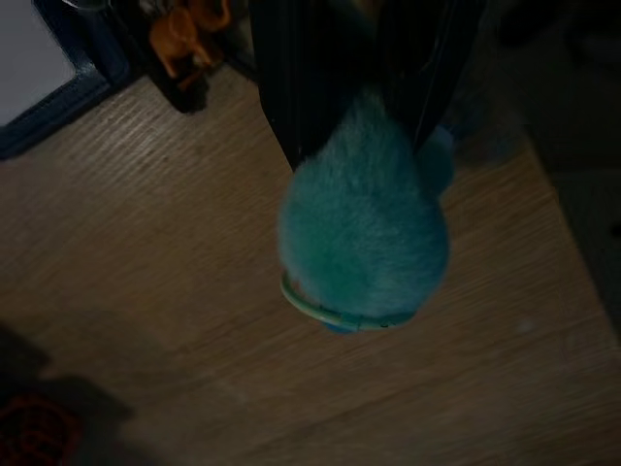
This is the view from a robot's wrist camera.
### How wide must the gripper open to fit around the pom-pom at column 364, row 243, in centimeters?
4.0 cm.

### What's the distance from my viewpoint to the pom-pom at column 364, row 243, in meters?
0.078 m.

